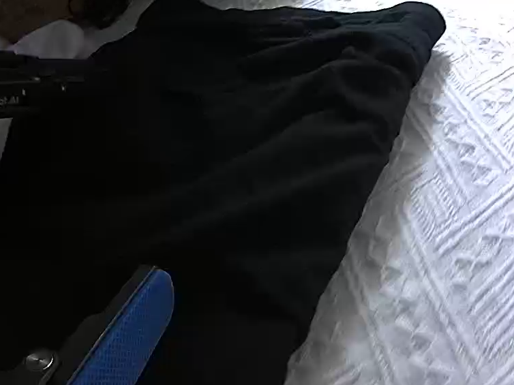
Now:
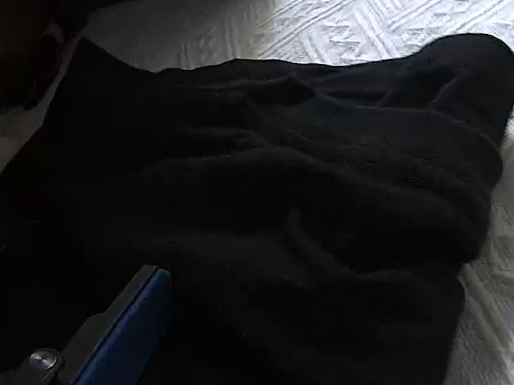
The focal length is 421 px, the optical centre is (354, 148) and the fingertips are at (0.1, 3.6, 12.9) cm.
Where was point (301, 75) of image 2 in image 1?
[332, 15]
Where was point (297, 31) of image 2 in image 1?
out of view
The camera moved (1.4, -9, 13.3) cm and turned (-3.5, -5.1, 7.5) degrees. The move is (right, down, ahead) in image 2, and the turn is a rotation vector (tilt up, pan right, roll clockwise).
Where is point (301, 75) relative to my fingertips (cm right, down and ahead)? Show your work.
In image 1: (332, 15)
Lens distortion: too large to triangulate
Depth by eye ≈ 19.1 cm
Right of the camera = (x − centre x) × depth / focal length = (301 − 354) × 19.1 / 421 = -2.4 cm
Down from the camera = (y − centre y) × depth / focal length = (75 − 148) × 19.1 / 421 = -3.3 cm
Offset = (right, down, depth) − fingertips = (-2.4, -3.3, 19.1) − (0.1, 3.6, 12.9) = (-2.5, -6.9, 6.2) cm
Would closing now pinch that exact spot? no
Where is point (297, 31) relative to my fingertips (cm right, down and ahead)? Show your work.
In image 1: out of view, so can't triangulate
Depth by eye ≈ 22.9 cm
Right of the camera ≈ -3.2 cm
Down from the camera ≈ -6.6 cm
Offset = (right, down, depth) − fingertips = (-3.2, -6.6, 22.9) − (0.1, 3.6, 12.9) = (-3.3, -10.2, 10.0) cm
Would closing now pinch that exact spot? no
